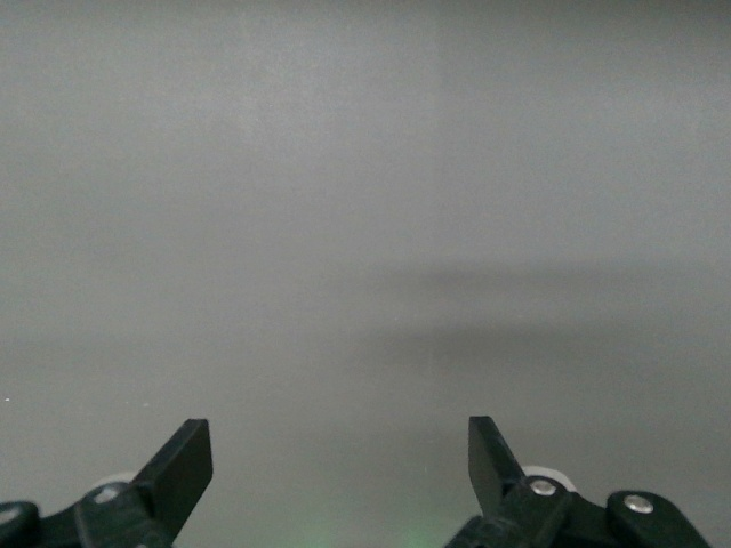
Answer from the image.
**Question:** How much distance separates the camera from the spot at pixel column 125, row 411, in inches? Just the number.
**Answer:** 23.3

**Question:** Of the spot at pixel column 119, row 32 and the spot at pixel column 555, row 399, which sits deeper in the scene?
**Answer:** spot at pixel column 555, row 399

**Question:** Quick one: depth of the spot at pixel column 393, row 186, in inches? Just the number.
**Answer:** 20.1

**Question:** Along the viewing direction, how far away is the spot at pixel column 517, row 312, in inches? Just the number.
**Answer:** 21.4

**Question:** Find the distance between the spot at pixel column 546, row 404 and the spot at pixel column 393, row 186. (in inches) Just the number.
**Answer:** 13.5

**Question:** the depth at the spot at pixel column 587, row 53, in inches? Just the number.
**Answer:** 18.5

**Question:** Depth to the spot at pixel column 546, row 404, please. (in inches) Just the number.
**Answer:** 22.6

